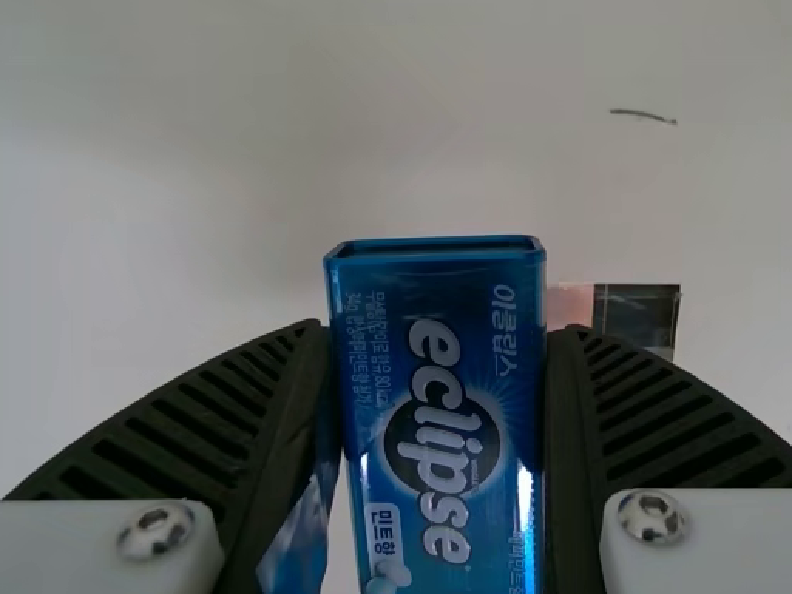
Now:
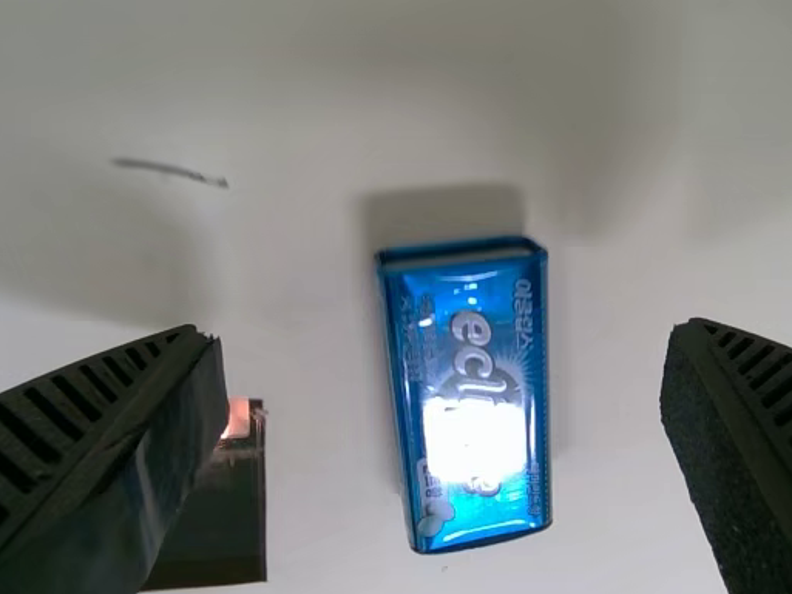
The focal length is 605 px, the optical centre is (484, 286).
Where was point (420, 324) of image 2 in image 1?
moved
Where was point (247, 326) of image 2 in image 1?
[677, 226]
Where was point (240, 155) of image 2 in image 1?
[687, 101]
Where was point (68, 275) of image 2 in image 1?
[573, 193]
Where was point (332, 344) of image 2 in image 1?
[730, 239]
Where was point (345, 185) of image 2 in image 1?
[750, 119]
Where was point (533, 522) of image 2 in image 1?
moved
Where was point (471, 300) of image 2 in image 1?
moved
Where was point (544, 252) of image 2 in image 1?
moved
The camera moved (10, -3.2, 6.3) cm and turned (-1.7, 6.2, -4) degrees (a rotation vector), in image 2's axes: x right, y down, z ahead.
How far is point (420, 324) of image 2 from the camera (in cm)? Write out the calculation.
Match in image 1: it moved, so can't triangulate
Depth ≈ 13.9 cm
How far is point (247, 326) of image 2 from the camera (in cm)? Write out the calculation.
Match in image 1: (677, 226)
Lens distortion: small
Without the rotation = (677, 226) rotated by (1.7, -6.2, 4) degrees = (612, 221)
Parallax in x = 612 - 247 = 365 px
Pixels from centre = 612 - 484 = 128 px
Depth = (focal length × move right - pixels from centre × move ahead) / parallax = (605 × 10 - 128 × 6.3) / 365 = (6050 - 806.4) / 365 = 5243.6 / 365 = 14.4 cm
